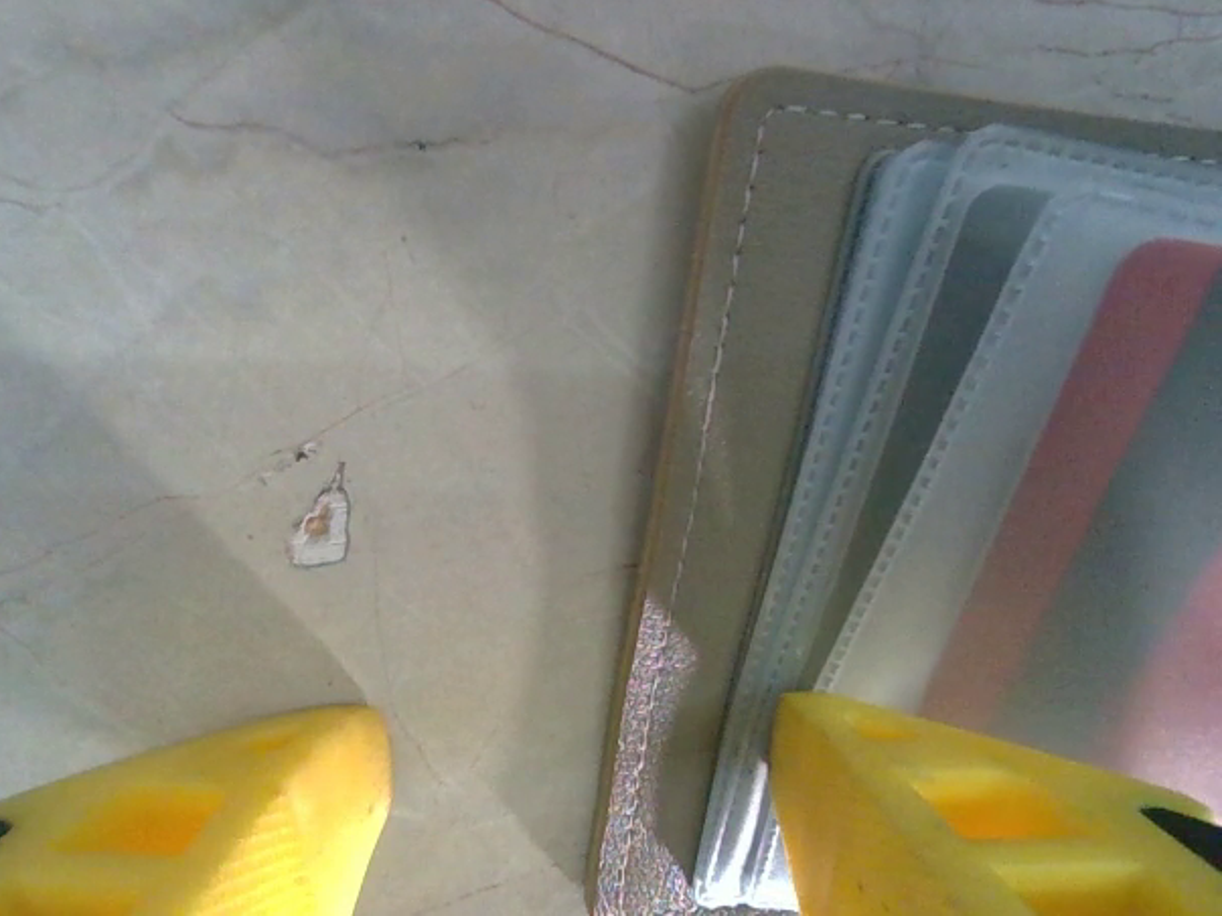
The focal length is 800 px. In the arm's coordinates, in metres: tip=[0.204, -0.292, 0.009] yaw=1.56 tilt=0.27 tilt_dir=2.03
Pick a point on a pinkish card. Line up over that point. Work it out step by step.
Pinkish card: pixel (1111, 491)
Spot straight below the gripper: (568, 733)
Gap right in the image ~ 0.060 m
Gap up in the image ~ 0.029 m
Image right, in the arm's axes = (cos(yaw), sin(yaw)) = (cos(1.56), sin(1.56)) = (0.011, 1.000)
Image up, in the arm's axes = (-sin(yaw), cos(yaw)) = (-1.000, 0.011)
Move = gap right * image right + gap up * image up = 0.060 * (0.011, 1.000) + 0.029 * (-1.000, 0.011) = (-0.028, 0.060) m
Goal = tip + move = (0.204, -0.292) + (-0.028, 0.060) = (0.176, -0.232) m
Length of the move = sqrt((-0.028)**2 + 0.060**2) = 0.066 m
Lined up before moving (within 0.02 m)? 0.066 >= 0.02, so no
